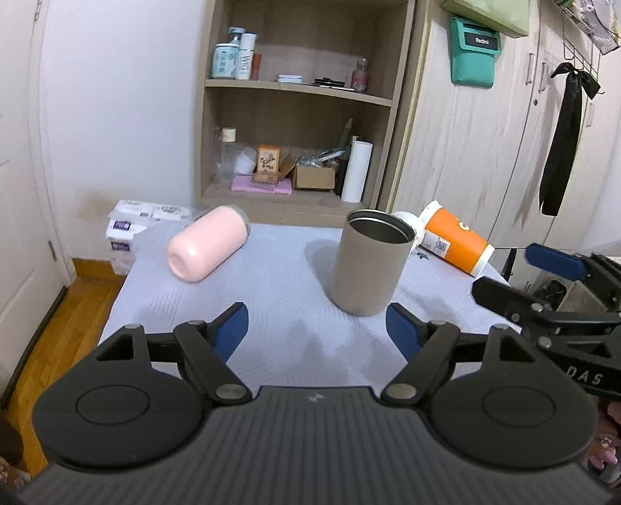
the pink tumbler located at (208, 243) width, estimated:
6.2 cm.
more distant of the taupe metal cup located at (371, 264) / the orange cup located at (456, 243):
The orange cup.
est. distance the taupe metal cup located at (371, 264) to the pink tumbler located at (208, 243):
18.5 cm.
distance from camera to the pale grey cloth located at (272, 280):
35.5 cm.
